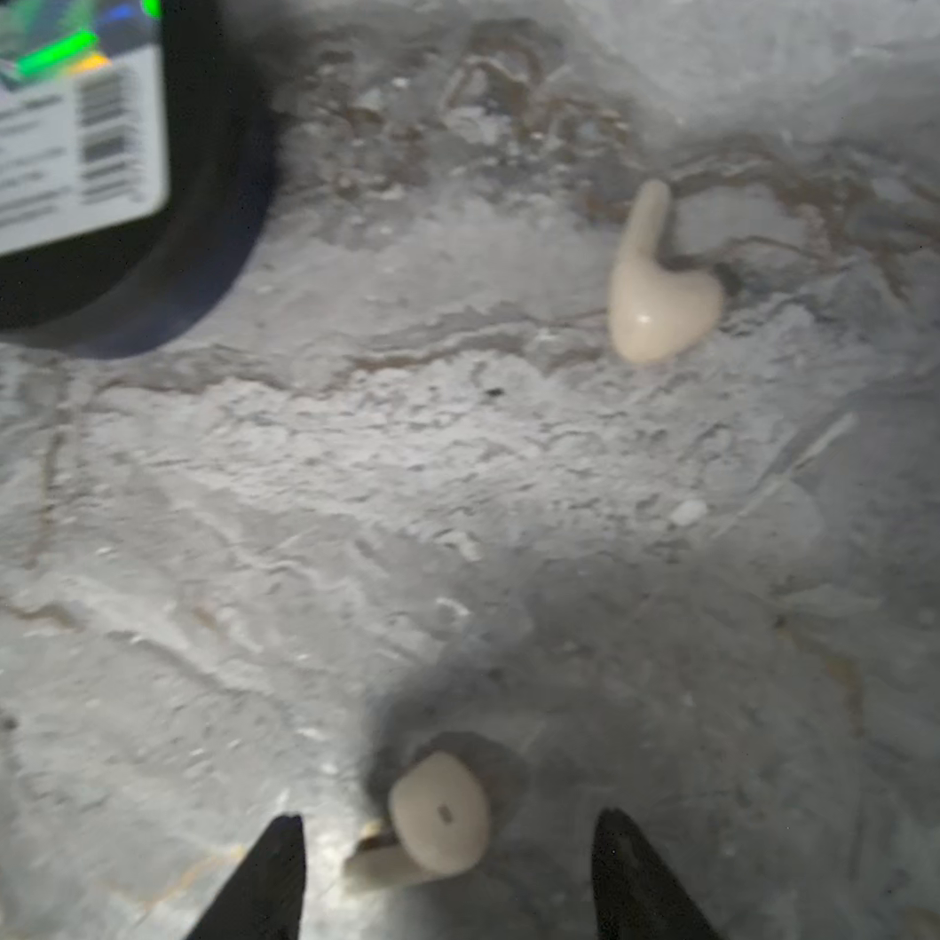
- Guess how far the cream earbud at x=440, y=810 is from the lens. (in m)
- 0.100 m
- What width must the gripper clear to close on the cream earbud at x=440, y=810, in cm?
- 1.7 cm
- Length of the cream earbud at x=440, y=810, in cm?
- 2.5 cm
